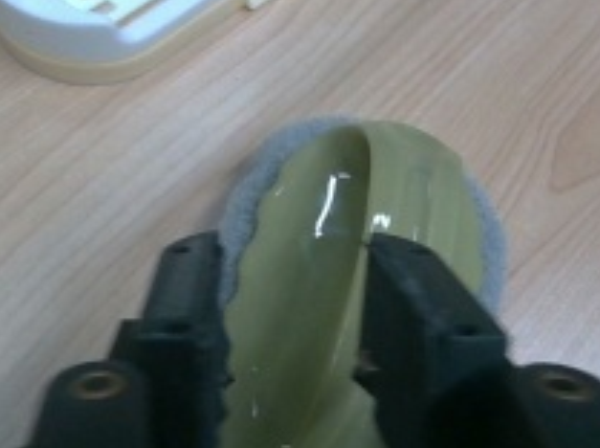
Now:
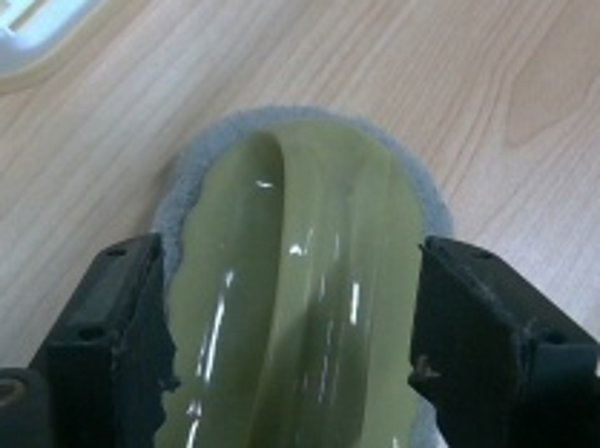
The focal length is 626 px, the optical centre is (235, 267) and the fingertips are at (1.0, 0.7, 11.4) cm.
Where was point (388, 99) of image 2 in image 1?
[445, 135]
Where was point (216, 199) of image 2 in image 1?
[292, 187]
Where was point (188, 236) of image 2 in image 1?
[264, 210]
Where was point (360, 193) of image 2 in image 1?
[436, 193]
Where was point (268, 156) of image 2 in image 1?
[349, 148]
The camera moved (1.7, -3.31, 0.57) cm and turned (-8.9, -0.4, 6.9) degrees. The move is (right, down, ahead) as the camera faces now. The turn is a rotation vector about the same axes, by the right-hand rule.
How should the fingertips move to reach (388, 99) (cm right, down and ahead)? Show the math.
In image 1: (445, 135)
Lens distortion: small
Corrected for the turn = (445, 135) rotated by (8.9, 0.4, -6.9) degrees = (436, 2)
Disparity in y = 2 - 99 = -97 px
Pixels from centre = 2 - 267 = -265 px
Depth = (focal length * move down - pixels from centre * move ahead) / disparity = (626 * (-3.31) - (-265) * 0.57) / (-97) = (-2072.06 - (-151.05)) / (-97) = -1921.01 / (-97) = 19.8 cm
Right of the camera = (x - centre x) * depth / focal length = (388 - 235) * 19.8 / 626 = 4.8 cm
Down from the camera = (y - centre y) * depth / focal length = (99 - 267) * 19.8 / 626 = -5.3 cm
From the fingertips = (right, down, depth) - fingertips = (4.8, -5.3, 19.8) - (1.0, 0.7, 11.4) = (3.8, -6.0, 8.4) cm
Between the fingers? no
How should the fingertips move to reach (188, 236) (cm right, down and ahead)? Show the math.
In image 1: (264, 210)
Lens distortion: small
Corrected for the turn = (264, 210) rotated by (8.9, 0.4, -6.9) degrees = (256, 106)
Disparity in y = 106 - 236 = -130 px
Pixels from centre = 106 - 267 = -161 px
Depth = (focal length * move down - pixels from centre * move ahead) / disparity = (626 * (-3.31) - (-161) * 0.57) / (-130) = (-2072.06 - (-91.77)) / (-130) = -1980.29 / (-130) = 15.2 cm
Right of the camera = (x - centre x) * depth / focal length = (188 - 235) * 15.2 / 626 = -1.1 cm
Down from the camera = (y - centre y) * depth / focal length = (236 - 267) * 15.2 / 626 = -0.8 cm
From the fingertips = (right, down, depth) - fingertips = (-1.1, -0.8, 15.2) - (1.0, 0.7, 11.4) = (-2.1, -1.5, 3.8) cm
Between the fingers? no
